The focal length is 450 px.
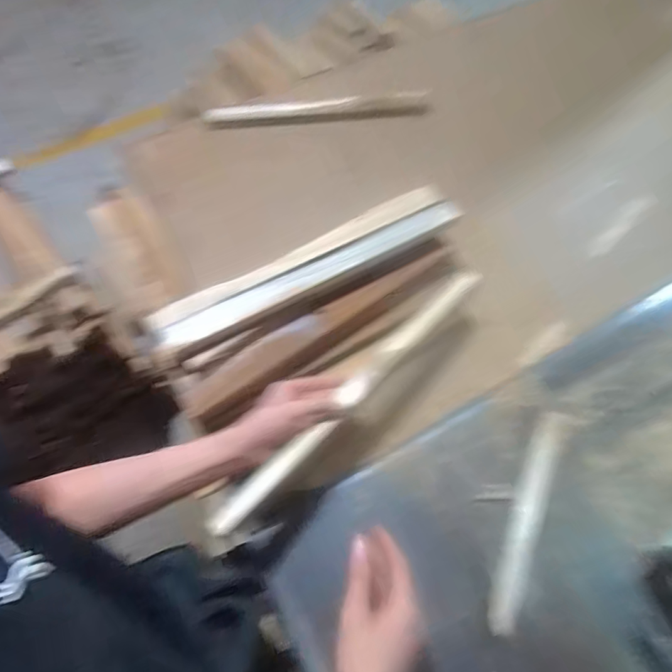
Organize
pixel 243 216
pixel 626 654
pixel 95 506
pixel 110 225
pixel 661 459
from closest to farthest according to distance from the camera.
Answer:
1. pixel 95 506
2. pixel 626 654
3. pixel 661 459
4. pixel 110 225
5. pixel 243 216

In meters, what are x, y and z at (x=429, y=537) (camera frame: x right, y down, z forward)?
(0.114, 0.247, 0.585)

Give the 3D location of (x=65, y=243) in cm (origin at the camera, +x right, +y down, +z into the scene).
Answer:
(-56.0, -19.3, 89.2)

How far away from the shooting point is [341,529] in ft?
1.944

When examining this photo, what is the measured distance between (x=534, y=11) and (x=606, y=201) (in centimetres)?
51.2

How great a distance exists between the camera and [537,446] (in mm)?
643

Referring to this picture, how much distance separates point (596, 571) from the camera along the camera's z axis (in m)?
0.577

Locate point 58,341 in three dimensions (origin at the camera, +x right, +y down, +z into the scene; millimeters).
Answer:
(-519, 9, 817)

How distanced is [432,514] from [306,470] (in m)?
0.173

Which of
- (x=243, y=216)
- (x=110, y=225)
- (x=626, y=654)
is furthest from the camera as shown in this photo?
(x=243, y=216)

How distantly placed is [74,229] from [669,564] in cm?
105.2

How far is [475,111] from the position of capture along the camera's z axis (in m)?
1.107

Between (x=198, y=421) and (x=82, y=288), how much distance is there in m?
0.435

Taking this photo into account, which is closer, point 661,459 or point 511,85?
point 661,459

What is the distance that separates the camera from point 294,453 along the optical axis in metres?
0.515

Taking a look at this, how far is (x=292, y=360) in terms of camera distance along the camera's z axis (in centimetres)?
66.4

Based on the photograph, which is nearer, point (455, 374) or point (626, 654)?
point (626, 654)

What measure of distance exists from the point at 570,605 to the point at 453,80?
40.96 inches

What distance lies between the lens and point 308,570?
0.565 meters

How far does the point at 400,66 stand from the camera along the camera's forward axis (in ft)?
3.488

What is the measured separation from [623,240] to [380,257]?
484 mm

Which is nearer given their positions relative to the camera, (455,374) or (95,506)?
(95,506)

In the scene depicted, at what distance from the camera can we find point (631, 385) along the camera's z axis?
678 mm
